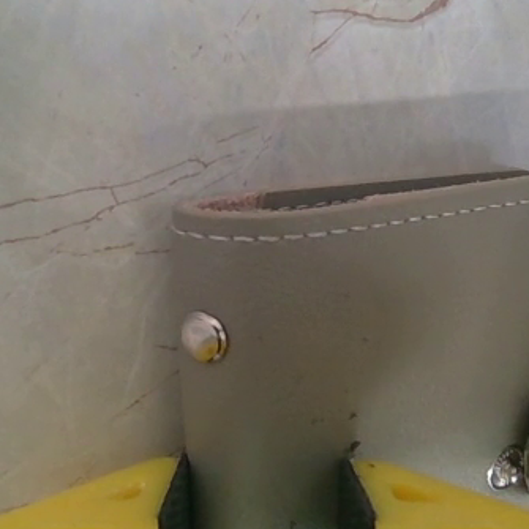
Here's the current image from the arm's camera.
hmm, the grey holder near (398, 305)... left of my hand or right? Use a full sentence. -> Measured against the claw, the grey holder near (398, 305) lies right.
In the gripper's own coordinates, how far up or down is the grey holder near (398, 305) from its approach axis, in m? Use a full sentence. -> For the arm to point straight at the grey holder near (398, 305), its up/down shift in the end effector's frame is 0.028 meters up.
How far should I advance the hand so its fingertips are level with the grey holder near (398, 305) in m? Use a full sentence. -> Depth-wise, along the approach, the grey holder near (398, 305) lies in front of the fingers by 0.007 meters.
